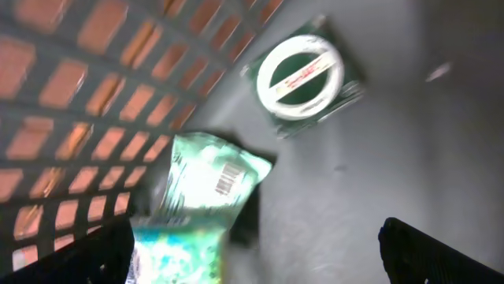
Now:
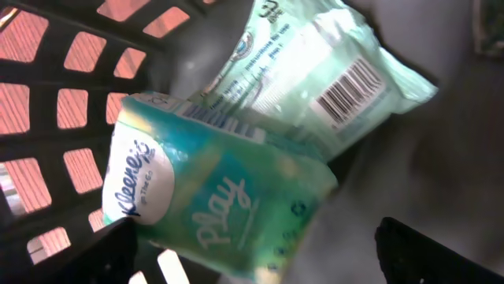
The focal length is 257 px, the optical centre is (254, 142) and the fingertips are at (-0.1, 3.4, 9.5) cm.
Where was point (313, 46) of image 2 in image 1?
[201, 168]
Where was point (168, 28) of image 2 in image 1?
[137, 177]
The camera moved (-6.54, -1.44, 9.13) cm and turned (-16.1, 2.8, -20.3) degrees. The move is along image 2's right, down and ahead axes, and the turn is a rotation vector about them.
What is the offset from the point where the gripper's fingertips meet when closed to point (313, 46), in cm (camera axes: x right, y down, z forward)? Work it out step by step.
Match in image 1: (201, 168)
Lens distortion: small
With the camera's turn undone = (201, 168) rotated by (16.1, -2.8, 20.3) degrees = (194, 73)
Parallax in x = 194 − 313 = -119 px
Pixels from centre = 194 − 254 = -60 px
Depth = (focal length × move right − pixels from centre × move ahead) ÷ parallax = (257 × (-6.54) − (-60) × 9.13) ÷ (-119) = (-1680.78 − (-547.8)) ÷ (-119) = -1132.98 ÷ (-119) = 9.5 cm
Right of the camera = (x − centre x) × depth ÷ focal length = (313 − 254) × 9.5 ÷ 257 = 2.2 cm
Down from the camera = (y − centre y) × depth ÷ focal length = (46 − 142) × 9.5 ÷ 257 = -3.5 cm
From the fingertips = (right, down, depth) − fingertips = (2.2, -3.5, 9.5) − (-0.1, 3.4, 9.5) = (2.3, -6.9, 0.0) cm
Between the fingers? no
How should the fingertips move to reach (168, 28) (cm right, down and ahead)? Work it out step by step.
Match in image 1: (137, 177)
Lens distortion: small
With the camera's turn undone = (137, 177) rotated by (16.1, -2.8, 20.3) degrees = (126, 58)
Parallax in x = 126 − 168 = -42 px
Pixels from centre = 126 − 254 = -128 px
Depth = (focal length × move right − pixels from centre × move ahead) ÷ parallax = (257 × (-6.54) − (-128) × 9.13) ÷ (-42) = (-1680.78 − (-1168.64)) ÷ (-42) = -512.14 ÷ (-42) = 12.2 cm
Right of the camera = (x − centre x) × depth ÷ focal length = (168 − 254) × 12.2 ÷ 257 = -4.1 cm
Down from the camera = (y − centre y) × depth ÷ focal length = (28 − 142) × 12.2 ÷ 257 = -5.4 cm
From the fingertips = (right, down, depth) − fingertips = (-4.1, -5.4, 12.2) − (-0.1, 3.4, 9.5) = (-4.0, -8.8, 2.7) cm
Between the fingers? no
